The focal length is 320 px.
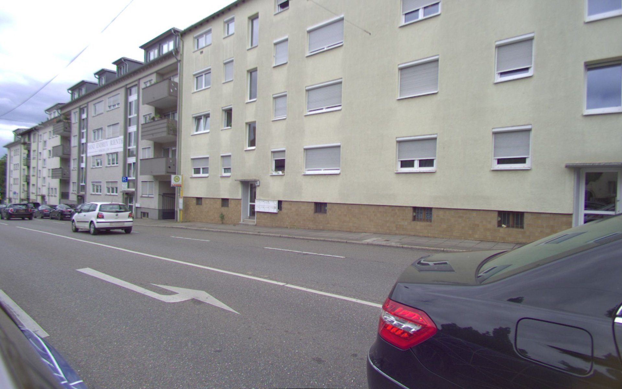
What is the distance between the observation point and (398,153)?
13.2 m

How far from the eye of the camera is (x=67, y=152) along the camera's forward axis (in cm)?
3951

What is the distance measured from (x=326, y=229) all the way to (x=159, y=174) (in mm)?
14721

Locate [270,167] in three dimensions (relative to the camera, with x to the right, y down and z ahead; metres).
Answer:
(-1.93, -1.41, 17.76)

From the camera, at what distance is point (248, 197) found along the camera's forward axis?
1941cm

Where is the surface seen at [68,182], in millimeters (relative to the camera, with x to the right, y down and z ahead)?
(-30889, -1313, 42032)

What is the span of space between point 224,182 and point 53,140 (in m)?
38.8

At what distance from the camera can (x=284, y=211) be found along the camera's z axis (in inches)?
669

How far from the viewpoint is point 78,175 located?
37.8 meters

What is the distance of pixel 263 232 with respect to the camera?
1559cm

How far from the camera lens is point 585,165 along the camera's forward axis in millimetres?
9509

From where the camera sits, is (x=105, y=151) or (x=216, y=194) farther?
(x=105, y=151)

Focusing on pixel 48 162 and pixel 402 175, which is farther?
pixel 48 162

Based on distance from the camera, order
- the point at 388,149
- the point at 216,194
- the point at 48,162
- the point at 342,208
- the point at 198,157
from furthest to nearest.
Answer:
the point at 48,162 → the point at 198,157 → the point at 216,194 → the point at 342,208 → the point at 388,149

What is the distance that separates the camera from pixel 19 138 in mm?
60509

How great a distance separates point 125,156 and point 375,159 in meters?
25.5

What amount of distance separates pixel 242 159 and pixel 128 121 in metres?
17.2

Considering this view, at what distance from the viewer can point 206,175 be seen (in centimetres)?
2177

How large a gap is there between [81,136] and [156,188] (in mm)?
19804

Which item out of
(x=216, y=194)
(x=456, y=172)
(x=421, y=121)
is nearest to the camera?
(x=456, y=172)

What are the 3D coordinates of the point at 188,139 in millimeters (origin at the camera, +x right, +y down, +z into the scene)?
(-8448, -3724, 23082)

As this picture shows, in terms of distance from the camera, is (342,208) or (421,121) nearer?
(421,121)

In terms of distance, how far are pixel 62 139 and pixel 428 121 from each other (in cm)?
4748
